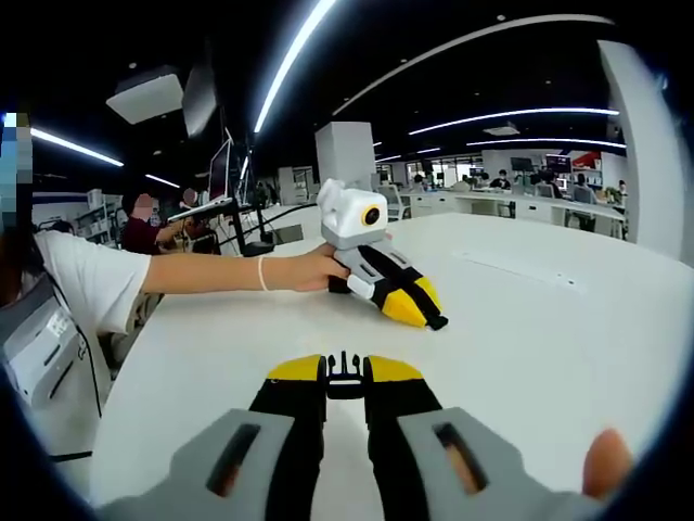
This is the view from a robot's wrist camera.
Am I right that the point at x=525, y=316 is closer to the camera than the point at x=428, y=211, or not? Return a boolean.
True
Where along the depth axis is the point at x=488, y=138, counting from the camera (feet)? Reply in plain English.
Relative to the camera, the point at x=488, y=138 sits at a depth of 14.7 feet.
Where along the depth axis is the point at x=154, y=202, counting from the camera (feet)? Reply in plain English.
From where the picture was taken, the point at x=154, y=202 is about 14.9 feet away.
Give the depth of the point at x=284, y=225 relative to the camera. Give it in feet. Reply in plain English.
The distance from the camera to the point at x=284, y=225 is 7.1 feet.
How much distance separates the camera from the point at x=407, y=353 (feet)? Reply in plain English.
The camera is separated from the point at x=407, y=353 by 0.6 feet.
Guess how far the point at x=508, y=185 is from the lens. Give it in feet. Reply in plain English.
The camera sees the point at x=508, y=185 at a depth of 14.8 feet.
